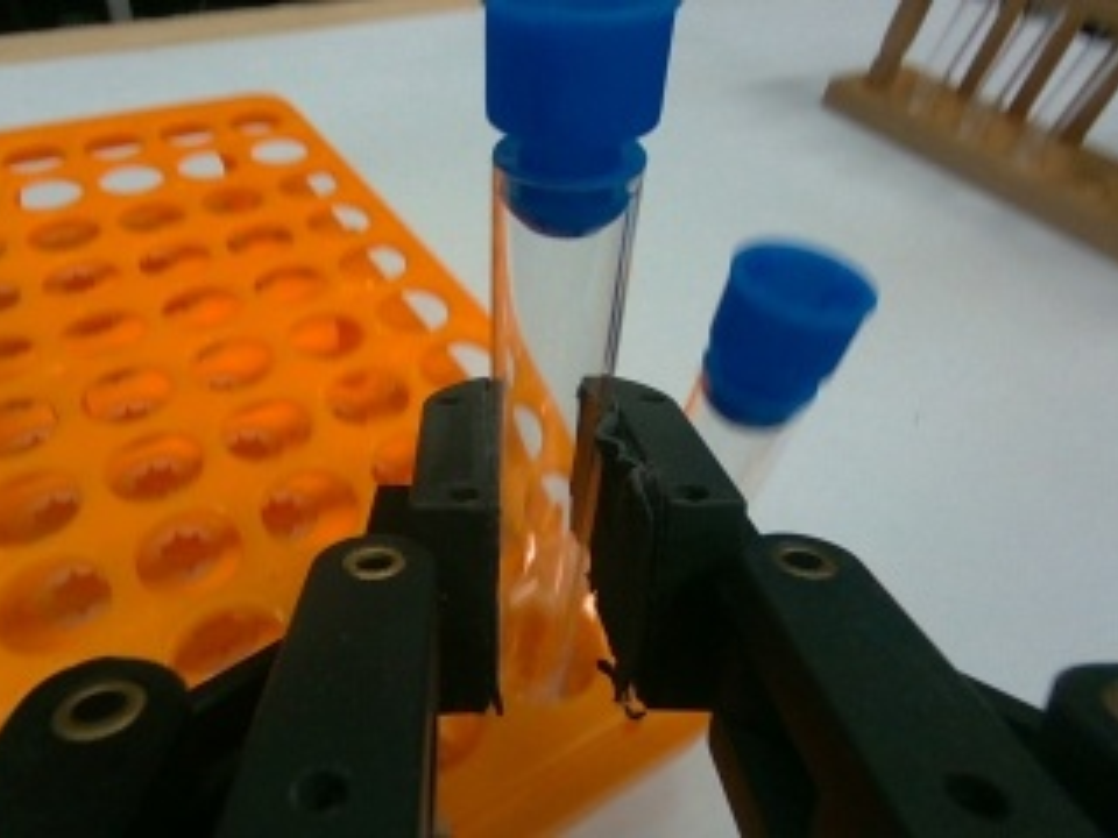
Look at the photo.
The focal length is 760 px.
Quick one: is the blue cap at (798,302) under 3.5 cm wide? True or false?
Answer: true
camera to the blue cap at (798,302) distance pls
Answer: 8.6 cm
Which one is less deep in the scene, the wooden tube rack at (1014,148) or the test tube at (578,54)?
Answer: the test tube
